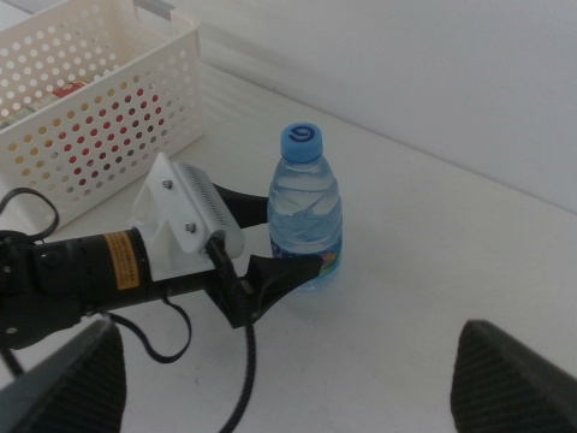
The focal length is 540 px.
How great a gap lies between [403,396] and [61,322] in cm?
26.6

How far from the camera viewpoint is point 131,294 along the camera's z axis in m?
0.373

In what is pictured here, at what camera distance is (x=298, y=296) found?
50.6cm

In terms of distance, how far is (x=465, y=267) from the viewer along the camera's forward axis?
52.4cm

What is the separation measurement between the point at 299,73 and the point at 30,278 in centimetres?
44.6

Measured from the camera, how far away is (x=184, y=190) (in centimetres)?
34.3

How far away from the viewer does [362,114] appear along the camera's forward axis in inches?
25.95

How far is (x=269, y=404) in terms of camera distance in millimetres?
437

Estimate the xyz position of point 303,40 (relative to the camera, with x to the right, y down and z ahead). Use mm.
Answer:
(18, -208, 646)

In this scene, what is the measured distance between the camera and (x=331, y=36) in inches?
24.15

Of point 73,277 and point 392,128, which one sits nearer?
point 73,277

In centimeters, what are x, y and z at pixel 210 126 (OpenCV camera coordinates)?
(-9.7, -11.2, 67.7)

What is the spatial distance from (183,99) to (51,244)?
29.4 cm

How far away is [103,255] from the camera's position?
36.2cm

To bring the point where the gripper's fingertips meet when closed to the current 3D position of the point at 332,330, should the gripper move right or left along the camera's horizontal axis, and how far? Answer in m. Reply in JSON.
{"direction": "right", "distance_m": 0.038}

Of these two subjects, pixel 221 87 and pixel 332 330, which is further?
pixel 221 87

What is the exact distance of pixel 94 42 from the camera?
2.188ft

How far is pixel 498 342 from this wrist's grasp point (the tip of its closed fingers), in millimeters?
42

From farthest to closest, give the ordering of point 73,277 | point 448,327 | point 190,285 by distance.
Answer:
point 448,327 > point 190,285 > point 73,277

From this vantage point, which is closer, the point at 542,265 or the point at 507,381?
the point at 507,381

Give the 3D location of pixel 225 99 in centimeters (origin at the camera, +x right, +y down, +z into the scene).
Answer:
(-8.3, -15.5, 71.5)

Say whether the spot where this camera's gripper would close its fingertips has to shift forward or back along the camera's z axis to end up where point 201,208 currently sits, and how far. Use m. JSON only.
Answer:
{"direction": "forward", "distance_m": 0.219}

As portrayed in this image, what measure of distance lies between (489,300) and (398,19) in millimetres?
280

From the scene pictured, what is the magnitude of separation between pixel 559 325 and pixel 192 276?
0.316m

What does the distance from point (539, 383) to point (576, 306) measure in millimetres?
456

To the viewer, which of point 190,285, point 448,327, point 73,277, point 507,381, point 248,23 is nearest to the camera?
point 507,381

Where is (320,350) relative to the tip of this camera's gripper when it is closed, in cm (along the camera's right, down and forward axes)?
(2.7, 8.3, 35.0)
